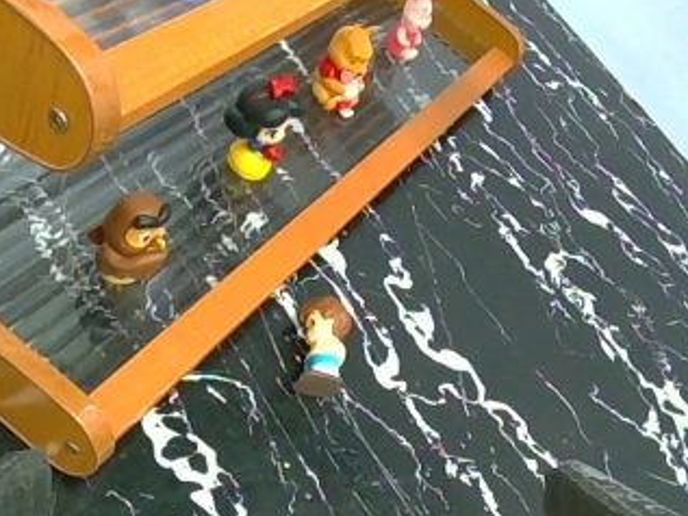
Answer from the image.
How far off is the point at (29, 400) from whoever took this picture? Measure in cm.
roughly 30.7cm

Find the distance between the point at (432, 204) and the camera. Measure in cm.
roughly 54.7cm

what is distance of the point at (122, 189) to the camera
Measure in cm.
roughly 43.4cm

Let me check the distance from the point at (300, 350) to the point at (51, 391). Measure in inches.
roughly 5.8in

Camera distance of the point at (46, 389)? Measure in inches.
roughly 11.8in

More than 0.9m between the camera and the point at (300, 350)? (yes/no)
no

